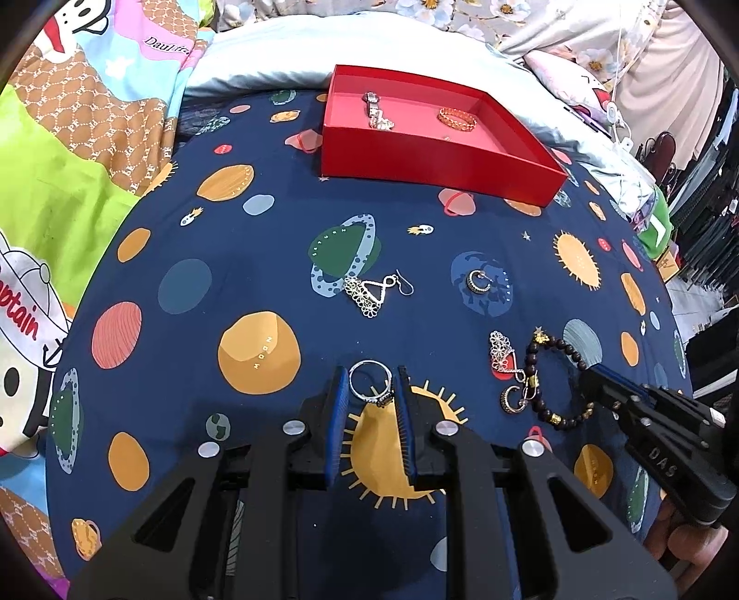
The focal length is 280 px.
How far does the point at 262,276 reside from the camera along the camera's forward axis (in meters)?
0.167

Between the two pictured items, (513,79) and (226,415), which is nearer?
(226,415)

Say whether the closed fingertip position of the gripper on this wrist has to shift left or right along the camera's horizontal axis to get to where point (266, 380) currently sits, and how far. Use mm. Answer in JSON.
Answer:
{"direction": "left", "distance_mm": 53}

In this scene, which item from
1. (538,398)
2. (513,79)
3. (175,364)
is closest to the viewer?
(175,364)

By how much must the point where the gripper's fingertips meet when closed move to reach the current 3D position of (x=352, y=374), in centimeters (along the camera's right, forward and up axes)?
(-0.9, 1.5, -0.4)

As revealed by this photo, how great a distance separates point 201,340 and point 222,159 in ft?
0.623

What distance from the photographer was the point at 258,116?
0.282 m

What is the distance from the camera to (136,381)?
0.389 ft

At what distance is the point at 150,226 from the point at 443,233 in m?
0.236

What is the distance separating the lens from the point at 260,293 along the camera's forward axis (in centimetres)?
16.1

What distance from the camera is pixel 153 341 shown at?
13.3cm

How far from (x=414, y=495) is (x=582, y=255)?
270mm

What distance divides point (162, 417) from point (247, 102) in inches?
15.94

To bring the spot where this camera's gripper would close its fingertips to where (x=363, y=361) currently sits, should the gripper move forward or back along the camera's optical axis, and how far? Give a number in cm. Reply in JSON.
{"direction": "forward", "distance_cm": 2.0}

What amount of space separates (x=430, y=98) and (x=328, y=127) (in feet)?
0.908

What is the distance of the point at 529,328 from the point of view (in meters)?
0.178

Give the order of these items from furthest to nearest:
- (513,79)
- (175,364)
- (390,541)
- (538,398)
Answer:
(513,79), (538,398), (175,364), (390,541)

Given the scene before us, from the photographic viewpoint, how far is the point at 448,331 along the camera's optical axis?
0.167 m

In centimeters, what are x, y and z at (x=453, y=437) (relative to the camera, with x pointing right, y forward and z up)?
(2.4, 7.3, -4.0)

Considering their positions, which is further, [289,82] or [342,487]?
[289,82]

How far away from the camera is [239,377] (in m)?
0.134

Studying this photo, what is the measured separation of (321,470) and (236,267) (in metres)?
0.144

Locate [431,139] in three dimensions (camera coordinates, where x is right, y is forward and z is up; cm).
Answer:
(4.8, 19.3, 12.5)

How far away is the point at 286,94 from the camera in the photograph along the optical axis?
1.073 ft

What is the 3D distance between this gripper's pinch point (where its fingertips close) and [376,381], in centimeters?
1.8

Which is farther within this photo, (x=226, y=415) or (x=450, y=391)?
(x=450, y=391)

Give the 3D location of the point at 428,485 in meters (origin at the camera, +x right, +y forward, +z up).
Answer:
(0.016, 0.065, -0.051)
